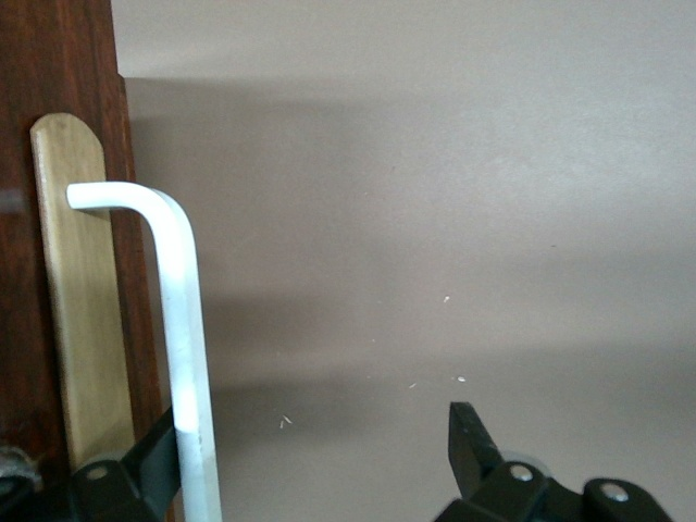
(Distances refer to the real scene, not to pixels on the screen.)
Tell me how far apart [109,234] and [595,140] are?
27.6 centimetres

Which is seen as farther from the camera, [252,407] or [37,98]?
[252,407]

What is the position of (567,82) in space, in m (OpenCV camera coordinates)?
(0.136, -0.116, 0.264)

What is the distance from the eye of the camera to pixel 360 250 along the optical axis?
0.275m

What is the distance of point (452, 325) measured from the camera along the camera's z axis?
10.89 inches

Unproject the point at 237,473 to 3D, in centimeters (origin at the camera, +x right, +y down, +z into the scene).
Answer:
(-7.8, 14.3, 28.8)

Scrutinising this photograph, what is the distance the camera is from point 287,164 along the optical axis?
27.3 centimetres

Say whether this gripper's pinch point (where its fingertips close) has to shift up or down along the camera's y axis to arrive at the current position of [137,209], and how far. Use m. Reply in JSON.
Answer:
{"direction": "up", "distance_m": 0.079}

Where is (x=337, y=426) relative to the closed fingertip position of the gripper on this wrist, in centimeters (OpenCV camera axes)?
(0.1, 4.7, 12.0)

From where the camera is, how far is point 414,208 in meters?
0.272

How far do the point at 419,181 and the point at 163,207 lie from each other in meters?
0.182

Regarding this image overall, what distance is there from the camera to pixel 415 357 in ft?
0.915

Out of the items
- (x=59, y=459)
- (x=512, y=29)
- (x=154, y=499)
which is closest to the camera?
(x=154, y=499)

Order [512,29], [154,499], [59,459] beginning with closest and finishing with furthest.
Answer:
[154,499], [59,459], [512,29]

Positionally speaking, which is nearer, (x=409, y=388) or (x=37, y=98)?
(x=37, y=98)

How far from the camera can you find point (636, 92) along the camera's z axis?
263 millimetres

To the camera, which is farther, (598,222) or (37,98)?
(598,222)

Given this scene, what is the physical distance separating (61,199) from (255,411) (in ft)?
0.657

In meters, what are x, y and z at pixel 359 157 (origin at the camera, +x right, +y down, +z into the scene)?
(0.005, -0.070, 0.272)

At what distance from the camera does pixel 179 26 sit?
0.884ft

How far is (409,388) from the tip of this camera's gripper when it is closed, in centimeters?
12.8

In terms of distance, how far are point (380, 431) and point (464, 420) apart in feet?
0.526

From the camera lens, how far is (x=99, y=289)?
0.441 feet

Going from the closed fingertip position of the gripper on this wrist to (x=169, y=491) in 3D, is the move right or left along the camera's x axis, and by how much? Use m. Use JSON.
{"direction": "left", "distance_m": 0.044}

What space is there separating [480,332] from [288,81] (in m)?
0.205

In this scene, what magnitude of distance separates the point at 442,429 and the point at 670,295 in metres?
0.172

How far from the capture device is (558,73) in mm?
264
